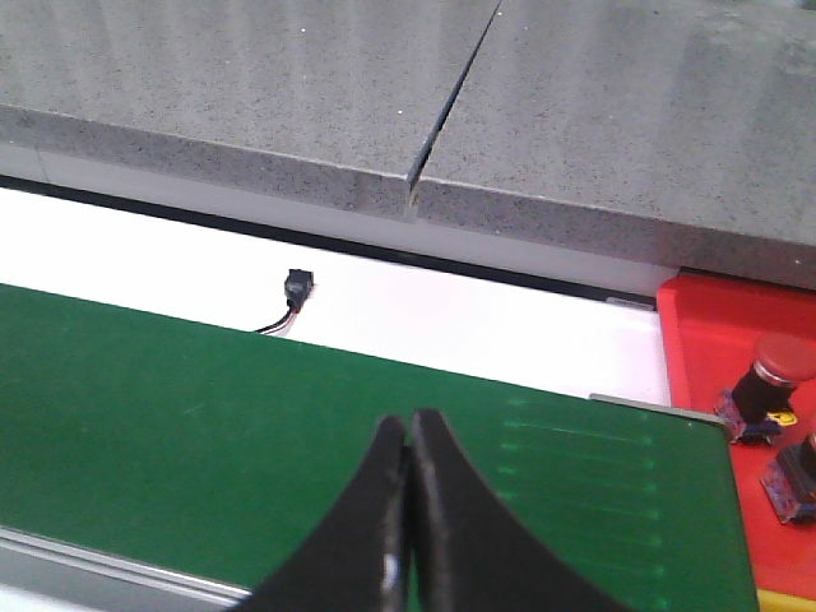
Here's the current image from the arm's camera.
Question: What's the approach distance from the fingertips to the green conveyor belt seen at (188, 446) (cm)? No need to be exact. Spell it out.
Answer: Eighteen centimetres

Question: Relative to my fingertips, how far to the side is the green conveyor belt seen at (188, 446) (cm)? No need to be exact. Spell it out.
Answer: Twelve centimetres left

